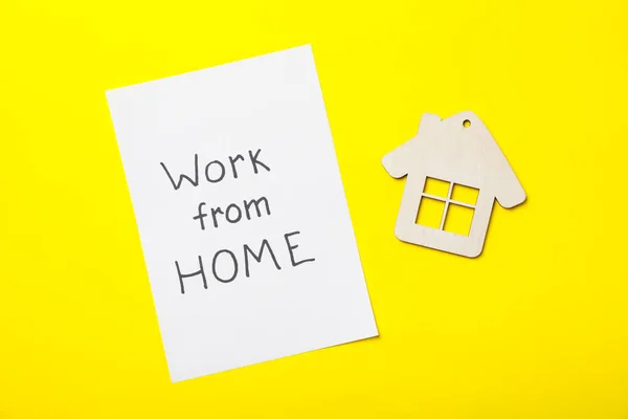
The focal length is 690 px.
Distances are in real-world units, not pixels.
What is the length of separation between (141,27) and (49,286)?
26 centimetres

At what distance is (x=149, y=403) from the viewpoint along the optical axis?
2.15ft

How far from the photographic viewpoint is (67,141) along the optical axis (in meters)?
0.66

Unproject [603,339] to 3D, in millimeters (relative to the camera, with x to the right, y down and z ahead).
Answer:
(277, 125, 658)

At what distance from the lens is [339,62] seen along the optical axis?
2.16ft

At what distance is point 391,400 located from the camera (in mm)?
656

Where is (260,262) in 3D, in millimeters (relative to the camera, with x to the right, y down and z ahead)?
(-51, 50, 654)

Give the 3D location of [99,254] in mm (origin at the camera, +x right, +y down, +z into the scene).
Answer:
(-205, 43, 658)

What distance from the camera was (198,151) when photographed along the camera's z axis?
66 centimetres

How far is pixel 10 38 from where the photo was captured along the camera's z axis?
66 cm

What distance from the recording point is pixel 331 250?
654 millimetres

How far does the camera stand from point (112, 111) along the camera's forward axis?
656mm

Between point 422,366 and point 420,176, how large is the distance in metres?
0.18

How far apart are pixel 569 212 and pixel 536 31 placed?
0.58ft

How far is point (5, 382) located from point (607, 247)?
23.3 inches

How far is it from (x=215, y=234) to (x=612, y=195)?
383 millimetres

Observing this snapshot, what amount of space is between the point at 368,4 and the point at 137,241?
32cm

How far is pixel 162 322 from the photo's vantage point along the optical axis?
0.65 meters
